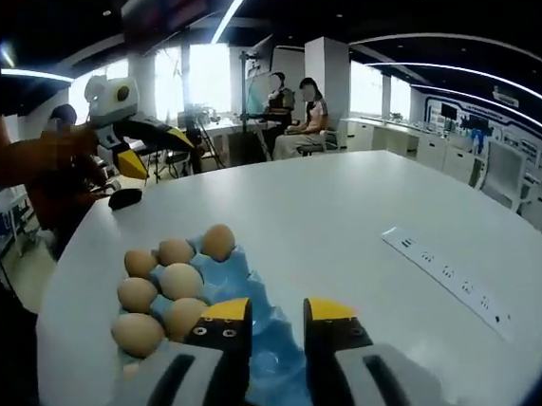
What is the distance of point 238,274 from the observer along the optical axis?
194 mm

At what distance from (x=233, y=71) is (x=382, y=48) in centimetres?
364.7

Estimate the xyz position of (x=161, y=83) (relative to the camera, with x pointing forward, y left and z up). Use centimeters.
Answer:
(309.6, 225.5, 245.5)

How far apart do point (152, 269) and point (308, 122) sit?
2.21 metres

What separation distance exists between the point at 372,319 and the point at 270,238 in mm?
178

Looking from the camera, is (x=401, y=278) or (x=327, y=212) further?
(x=327, y=212)

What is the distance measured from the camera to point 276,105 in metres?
2.25

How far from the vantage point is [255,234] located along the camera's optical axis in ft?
0.97

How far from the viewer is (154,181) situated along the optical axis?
2.59m

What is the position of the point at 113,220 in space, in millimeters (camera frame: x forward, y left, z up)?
(337, 347, -37)

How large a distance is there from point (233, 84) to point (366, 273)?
4.60 m

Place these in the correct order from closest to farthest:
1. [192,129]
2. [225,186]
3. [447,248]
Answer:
1. [447,248]
2. [225,186]
3. [192,129]

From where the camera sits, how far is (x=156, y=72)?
9.694 feet

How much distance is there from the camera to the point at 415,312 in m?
0.15

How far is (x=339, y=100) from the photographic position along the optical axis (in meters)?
3.75

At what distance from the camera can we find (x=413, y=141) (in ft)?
10.44

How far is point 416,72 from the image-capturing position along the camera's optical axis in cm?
410.8

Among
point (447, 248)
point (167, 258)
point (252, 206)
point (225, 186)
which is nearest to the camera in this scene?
point (167, 258)

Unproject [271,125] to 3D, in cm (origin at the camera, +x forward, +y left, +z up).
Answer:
(203.0, 0.4, 82.9)

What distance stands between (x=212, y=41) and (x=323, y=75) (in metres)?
2.49

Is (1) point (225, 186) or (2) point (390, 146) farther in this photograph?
(2) point (390, 146)

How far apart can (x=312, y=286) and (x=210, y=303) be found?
0.11m

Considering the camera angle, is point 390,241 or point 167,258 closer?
point 167,258
